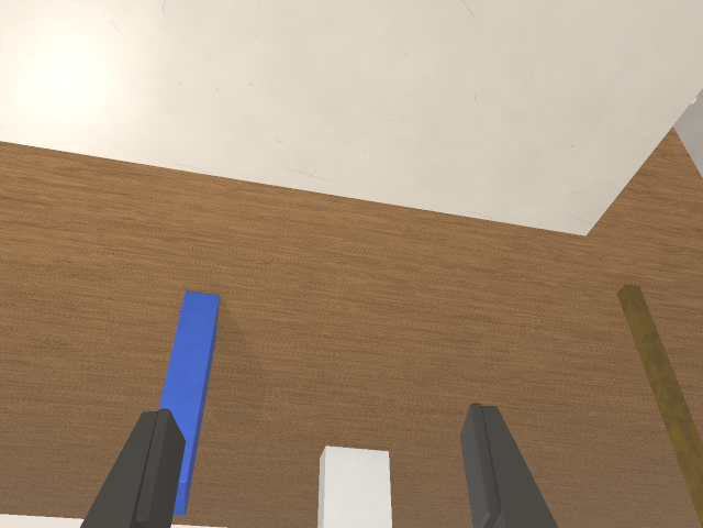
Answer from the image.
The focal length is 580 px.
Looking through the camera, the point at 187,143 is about forty-five centimetres away.
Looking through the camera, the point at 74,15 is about thirty-seven centimetres away.
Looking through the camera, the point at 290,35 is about thirty-nine centimetres away.
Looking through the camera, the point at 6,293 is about one hundred ninety-eight centimetres away.
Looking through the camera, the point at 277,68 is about forty centimetres away.
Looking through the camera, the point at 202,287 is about one hundred ninety-five centimetres away.
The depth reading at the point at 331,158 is forty-seven centimetres.
